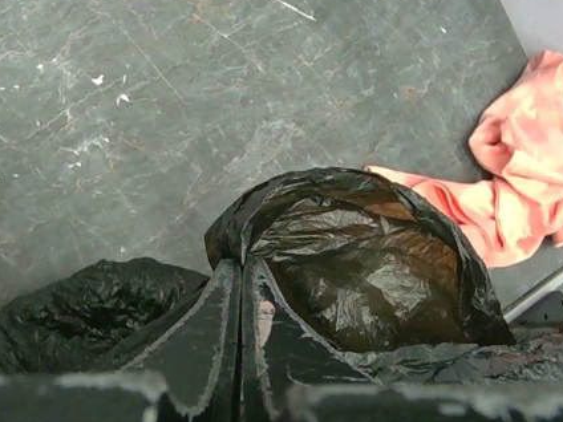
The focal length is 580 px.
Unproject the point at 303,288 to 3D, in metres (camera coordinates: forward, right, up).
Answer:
(0.172, 0.006, -0.023)

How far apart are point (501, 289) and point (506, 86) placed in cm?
27.6

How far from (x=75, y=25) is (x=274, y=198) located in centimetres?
37.5

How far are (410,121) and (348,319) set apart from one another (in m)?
0.496

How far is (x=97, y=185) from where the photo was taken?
439mm

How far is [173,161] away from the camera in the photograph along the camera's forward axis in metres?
0.478

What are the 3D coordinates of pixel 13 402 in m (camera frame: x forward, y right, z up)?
(0.032, -0.015, -0.011)

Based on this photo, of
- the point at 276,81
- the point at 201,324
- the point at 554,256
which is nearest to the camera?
the point at 201,324

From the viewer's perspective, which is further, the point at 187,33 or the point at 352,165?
the point at 352,165

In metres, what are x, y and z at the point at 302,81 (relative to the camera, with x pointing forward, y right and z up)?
(0.574, 0.020, 0.130)

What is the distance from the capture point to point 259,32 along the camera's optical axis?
56.0 centimetres

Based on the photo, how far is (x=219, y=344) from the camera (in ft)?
0.293

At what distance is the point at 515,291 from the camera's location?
2.183 ft

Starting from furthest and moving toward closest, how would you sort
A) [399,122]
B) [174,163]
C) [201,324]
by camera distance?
[399,122] → [174,163] → [201,324]

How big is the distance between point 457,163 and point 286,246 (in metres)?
0.543

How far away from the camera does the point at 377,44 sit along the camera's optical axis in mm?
646

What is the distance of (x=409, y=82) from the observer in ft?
2.156

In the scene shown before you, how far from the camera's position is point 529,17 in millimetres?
812

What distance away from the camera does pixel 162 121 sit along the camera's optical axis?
1.578 ft

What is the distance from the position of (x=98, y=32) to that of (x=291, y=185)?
1.220ft

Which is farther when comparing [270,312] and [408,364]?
[408,364]

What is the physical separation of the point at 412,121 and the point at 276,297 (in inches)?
22.29

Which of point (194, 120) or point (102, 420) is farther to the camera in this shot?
point (194, 120)
